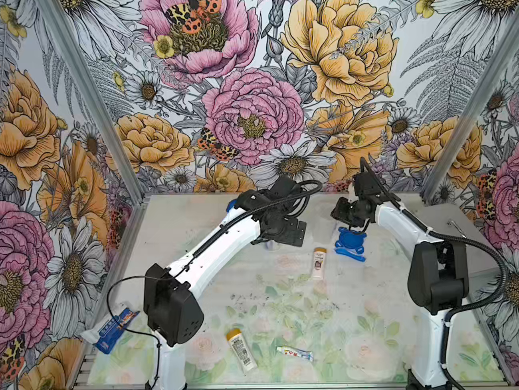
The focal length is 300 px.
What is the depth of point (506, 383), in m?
0.814
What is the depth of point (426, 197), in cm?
127.1
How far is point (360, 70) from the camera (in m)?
0.898
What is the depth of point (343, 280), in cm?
98.9
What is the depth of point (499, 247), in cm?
89.2
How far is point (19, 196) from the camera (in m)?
0.681
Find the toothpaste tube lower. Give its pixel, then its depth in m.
(295, 352), 0.833 m
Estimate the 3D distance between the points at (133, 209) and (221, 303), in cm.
59.7
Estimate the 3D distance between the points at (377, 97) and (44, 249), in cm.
103.7
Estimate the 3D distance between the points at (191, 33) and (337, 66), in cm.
42.4
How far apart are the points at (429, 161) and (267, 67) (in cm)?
70.7
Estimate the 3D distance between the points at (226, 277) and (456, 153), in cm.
92.2
